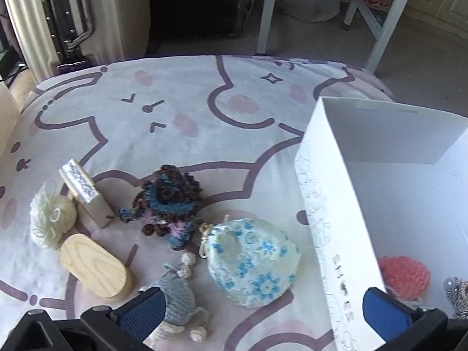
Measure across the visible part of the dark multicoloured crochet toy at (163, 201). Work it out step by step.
True size: about 6.6 cm
Edge pixels: (141, 187), (196, 222)
Apparent size = sqrt((196 - 141)^2 + (222 - 187)^2) = 65 px
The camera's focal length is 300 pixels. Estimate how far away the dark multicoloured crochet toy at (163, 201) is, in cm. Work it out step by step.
Distance = focal length * true size / apparent size = 300 * 6.6 / 65 = 30.5 cm
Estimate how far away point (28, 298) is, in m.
0.262
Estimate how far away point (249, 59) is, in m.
0.484
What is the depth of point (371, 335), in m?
0.219
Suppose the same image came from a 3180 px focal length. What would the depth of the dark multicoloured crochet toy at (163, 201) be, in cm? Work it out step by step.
Distance = focal length * true size / apparent size = 3180 * 6.6 / 65 = 322.9 cm
